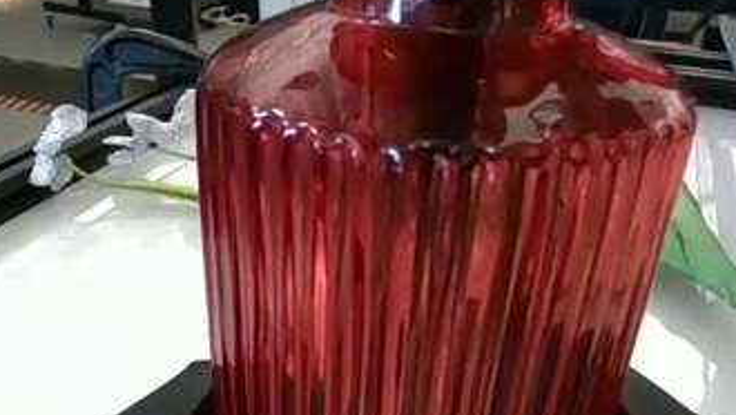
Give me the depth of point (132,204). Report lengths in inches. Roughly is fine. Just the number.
12
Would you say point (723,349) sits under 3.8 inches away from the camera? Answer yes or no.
No
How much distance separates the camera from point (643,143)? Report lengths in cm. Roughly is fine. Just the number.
7
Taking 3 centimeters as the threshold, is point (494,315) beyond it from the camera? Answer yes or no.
Yes
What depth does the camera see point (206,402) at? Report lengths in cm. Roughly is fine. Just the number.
9
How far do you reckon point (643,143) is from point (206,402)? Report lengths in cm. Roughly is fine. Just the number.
6
